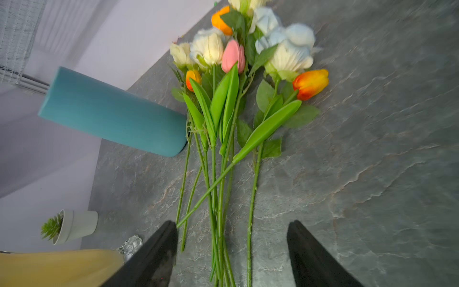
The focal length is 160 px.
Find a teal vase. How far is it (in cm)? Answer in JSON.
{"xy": [86, 105], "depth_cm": 22.5}
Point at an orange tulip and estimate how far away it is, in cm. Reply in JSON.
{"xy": [311, 82], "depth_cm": 20.5}
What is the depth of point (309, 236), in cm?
8.0
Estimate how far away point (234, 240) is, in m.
0.242
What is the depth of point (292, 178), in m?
0.218
